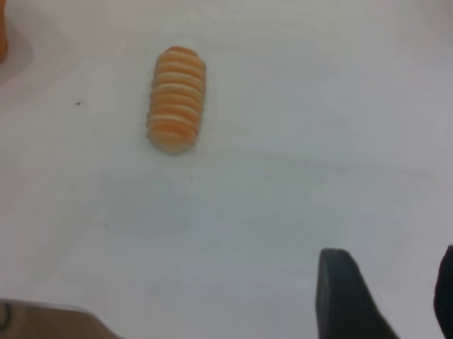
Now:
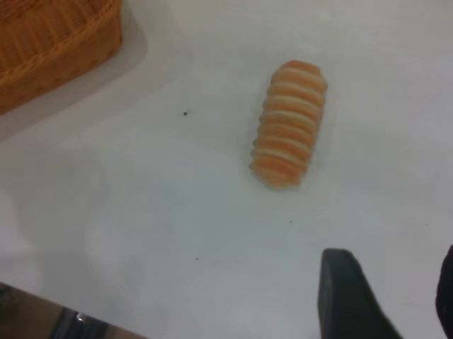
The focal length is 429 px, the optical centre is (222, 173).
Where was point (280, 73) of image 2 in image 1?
[163, 57]
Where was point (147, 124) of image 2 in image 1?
[41, 117]
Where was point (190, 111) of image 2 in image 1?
[83, 101]
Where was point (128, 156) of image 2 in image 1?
[24, 147]
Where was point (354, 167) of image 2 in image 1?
[239, 128]
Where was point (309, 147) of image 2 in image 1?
[198, 113]
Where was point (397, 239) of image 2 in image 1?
[283, 178]
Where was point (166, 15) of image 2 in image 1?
[50, 25]
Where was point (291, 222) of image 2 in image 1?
[192, 179]
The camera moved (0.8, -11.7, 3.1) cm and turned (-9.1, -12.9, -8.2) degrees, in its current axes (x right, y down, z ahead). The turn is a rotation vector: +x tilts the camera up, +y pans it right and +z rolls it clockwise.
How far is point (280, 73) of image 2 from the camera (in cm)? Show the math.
Same point in image 1: (163, 57)
Lens distortion: small
Without the rotation = (163, 57) rotated by (9.1, 12.9, 8.2) degrees = (283, -21)
Parallax in y = -21 - 73 = -94 px
Pixels from centre = -21 - 173 = -194 px
Depth = (focal length · move down - pixels from centre · move ahead) / parallax = (429 · (-11.7) - (-194) · 3.1) / (-94) = (-5019.3 - (-601.4)) / (-94) = -4417.9 / (-94) = 47.0 cm
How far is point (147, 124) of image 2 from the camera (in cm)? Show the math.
Same point in image 1: (41, 117)
Lens distortion: small
Without the rotation = (41, 117) rotated by (9.1, 12.9, 8.2) degrees = (156, 33)
Parallax in y = 33 - 124 = -91 px
Pixels from centre = 33 - 173 = -140 px
Depth = (focal length · move down - pixels from centre · move ahead) / parallax = (429 · (-11.7) - (-140) · 3.1) / (-91) = (-5019.3 - (-434)) / (-91) = -4585.3 / (-91) = 50.4 cm
